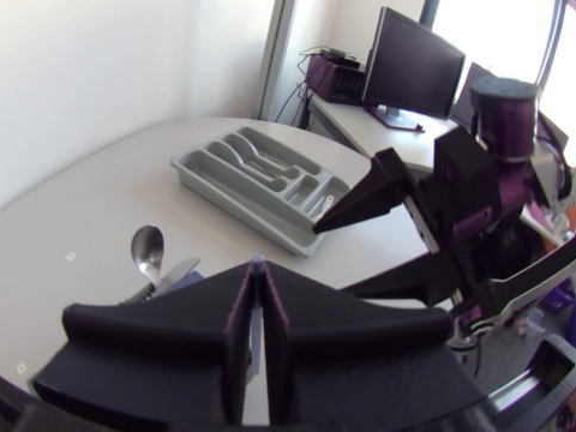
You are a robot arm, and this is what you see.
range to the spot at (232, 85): 1.052 metres
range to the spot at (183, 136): 0.737 metres
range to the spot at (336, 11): 1.636 metres
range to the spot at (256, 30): 0.976 metres
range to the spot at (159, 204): 0.523 metres
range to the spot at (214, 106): 1.017 metres
